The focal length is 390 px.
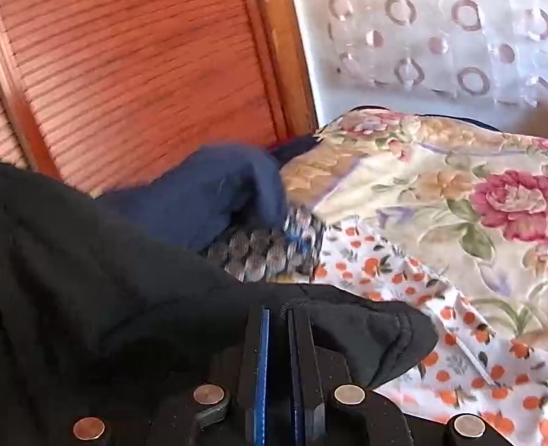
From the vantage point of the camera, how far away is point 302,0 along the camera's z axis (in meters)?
1.787

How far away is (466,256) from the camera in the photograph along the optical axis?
2.038 ft

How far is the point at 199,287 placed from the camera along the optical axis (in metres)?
0.178

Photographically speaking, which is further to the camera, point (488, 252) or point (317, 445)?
point (488, 252)

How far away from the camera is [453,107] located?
163.9cm

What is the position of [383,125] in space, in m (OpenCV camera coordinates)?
(0.306, -0.271, 1.059)

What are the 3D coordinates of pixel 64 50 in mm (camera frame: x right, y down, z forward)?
(-402, -327, 629)

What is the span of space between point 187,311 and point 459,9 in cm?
171.9

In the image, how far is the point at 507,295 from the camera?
526 mm

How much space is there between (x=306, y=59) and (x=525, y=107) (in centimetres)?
114.1

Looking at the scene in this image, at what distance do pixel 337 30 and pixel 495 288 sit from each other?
5.324 ft

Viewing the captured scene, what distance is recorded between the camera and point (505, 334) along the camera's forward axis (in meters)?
0.469

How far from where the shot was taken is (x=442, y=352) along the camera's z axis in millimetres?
462

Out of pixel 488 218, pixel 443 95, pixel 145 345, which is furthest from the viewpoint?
pixel 443 95

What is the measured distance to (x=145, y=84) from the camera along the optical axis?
796mm

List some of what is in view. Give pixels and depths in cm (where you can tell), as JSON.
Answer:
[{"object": "patterned dark cloth", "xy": [274, 242]}, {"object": "navy garment", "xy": [211, 195], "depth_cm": 29.5}, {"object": "orange-dotted white cloth", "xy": [531, 396]}, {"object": "black garment", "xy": [73, 271], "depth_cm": 17.1}, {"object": "wooden wardrobe", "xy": [91, 0], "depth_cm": 63.6}]

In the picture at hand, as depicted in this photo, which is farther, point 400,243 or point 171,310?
point 400,243

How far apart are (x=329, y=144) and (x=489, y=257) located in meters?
0.534
